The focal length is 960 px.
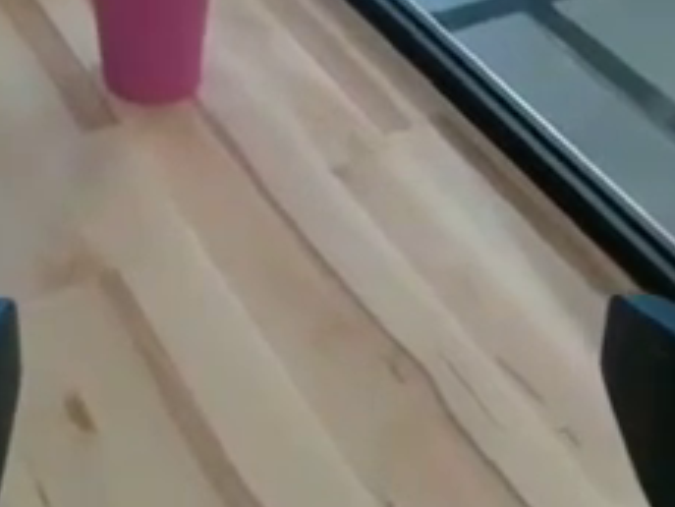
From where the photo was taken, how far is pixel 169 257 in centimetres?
47.7

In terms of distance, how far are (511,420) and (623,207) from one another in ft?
0.461

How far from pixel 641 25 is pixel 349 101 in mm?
1730

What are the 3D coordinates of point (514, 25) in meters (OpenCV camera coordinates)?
(0.375, -0.492, 2.071)

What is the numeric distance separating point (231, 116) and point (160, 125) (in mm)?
41

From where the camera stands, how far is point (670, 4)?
7.165ft

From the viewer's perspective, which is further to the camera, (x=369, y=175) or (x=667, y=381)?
(x=369, y=175)

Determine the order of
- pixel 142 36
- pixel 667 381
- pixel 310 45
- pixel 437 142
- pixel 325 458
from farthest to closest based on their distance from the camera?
pixel 310 45, pixel 437 142, pixel 142 36, pixel 325 458, pixel 667 381

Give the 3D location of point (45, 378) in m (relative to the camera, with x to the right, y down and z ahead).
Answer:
(-0.131, 0.056, 0.424)

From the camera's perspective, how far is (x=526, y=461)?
42.9 centimetres

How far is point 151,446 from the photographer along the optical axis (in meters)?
0.410

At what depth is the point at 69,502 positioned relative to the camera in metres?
0.389

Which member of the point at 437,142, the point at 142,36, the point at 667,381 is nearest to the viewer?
the point at 667,381

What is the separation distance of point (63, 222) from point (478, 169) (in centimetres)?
22.9

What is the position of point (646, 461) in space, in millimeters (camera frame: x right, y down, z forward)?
(32, 21, 104)

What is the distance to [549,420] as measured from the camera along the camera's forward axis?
17.48 inches

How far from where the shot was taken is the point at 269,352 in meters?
0.448

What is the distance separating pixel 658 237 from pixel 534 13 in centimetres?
170.0

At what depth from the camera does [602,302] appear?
49.3 centimetres

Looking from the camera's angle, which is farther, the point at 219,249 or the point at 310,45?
the point at 310,45

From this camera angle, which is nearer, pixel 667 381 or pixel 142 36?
pixel 667 381

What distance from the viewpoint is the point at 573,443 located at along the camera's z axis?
1.436 ft
